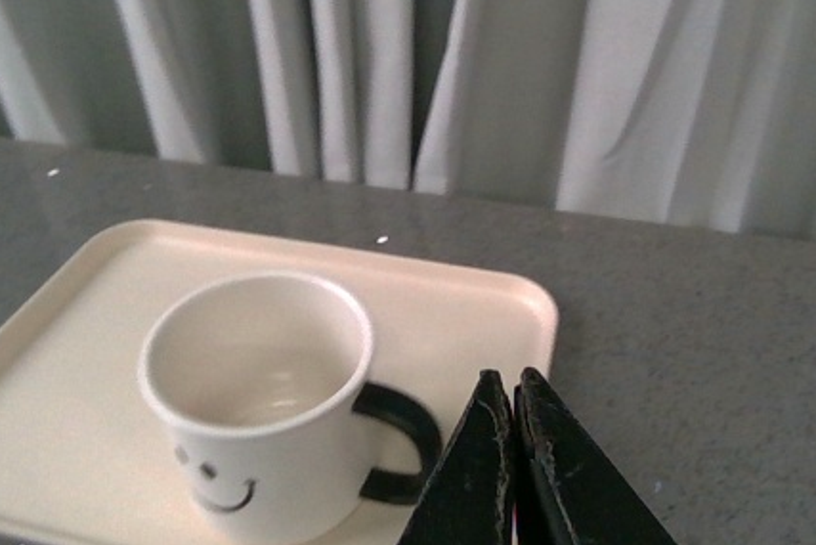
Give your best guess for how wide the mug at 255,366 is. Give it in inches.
3.3 inches
